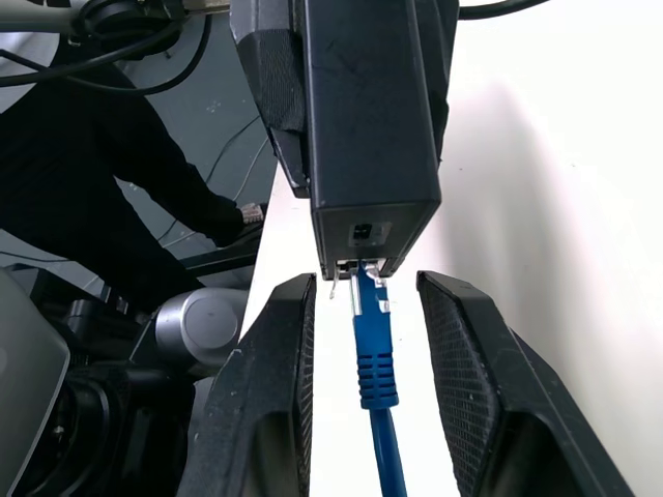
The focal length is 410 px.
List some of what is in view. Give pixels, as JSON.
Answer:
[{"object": "blue Ethernet cable", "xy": [373, 352]}]

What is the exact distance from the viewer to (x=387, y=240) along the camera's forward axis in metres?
0.085

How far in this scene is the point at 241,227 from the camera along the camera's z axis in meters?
1.144

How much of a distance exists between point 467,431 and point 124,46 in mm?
268

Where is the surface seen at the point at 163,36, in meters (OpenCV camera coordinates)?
(-0.096, -0.120, 0.236)

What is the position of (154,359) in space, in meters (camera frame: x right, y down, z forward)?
(-0.177, 0.116, 0.416)

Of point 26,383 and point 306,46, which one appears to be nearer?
point 306,46

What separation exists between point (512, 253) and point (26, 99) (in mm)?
700

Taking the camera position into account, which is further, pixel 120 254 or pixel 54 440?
pixel 120 254

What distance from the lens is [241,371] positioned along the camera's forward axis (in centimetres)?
6.3

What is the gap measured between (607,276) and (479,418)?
17.9cm

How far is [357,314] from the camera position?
0.109 m

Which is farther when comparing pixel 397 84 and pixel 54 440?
pixel 54 440

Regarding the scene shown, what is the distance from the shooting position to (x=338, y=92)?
7.0 cm

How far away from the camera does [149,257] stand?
0.883 meters

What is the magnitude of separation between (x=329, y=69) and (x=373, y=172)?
19 mm

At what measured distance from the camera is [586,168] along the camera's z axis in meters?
0.232

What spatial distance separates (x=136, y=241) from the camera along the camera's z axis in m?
0.843
